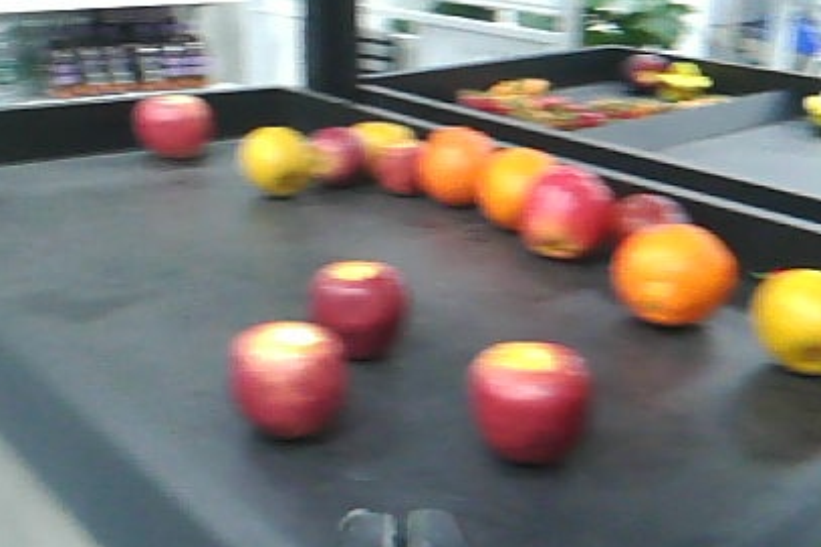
A tray lid slides in from the camera's right side. Which is hidden last: the orange fruit at (674, 273) or the dark apple at (527, 388)?
Answer: The dark apple
Would moving the dark apple at (527, 388) a bit to the right, as the camera sees it, bring it sideways closer to the orange fruit at (674, 273)?
Answer: Yes
In a coordinate system for this image where y increases upward, would the dark apple at (527, 388) get a higher y value than the orange fruit at (674, 273)?
Answer: No
